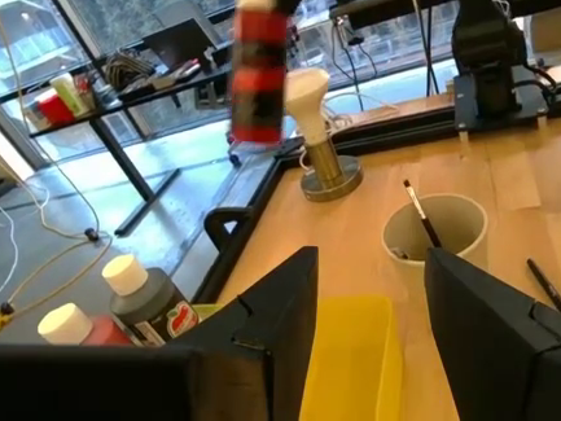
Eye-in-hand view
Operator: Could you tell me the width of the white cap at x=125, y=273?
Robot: approximately 28mm
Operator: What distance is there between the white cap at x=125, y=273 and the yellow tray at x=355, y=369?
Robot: approximately 210mm
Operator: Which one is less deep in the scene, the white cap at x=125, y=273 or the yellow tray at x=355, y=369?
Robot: the white cap
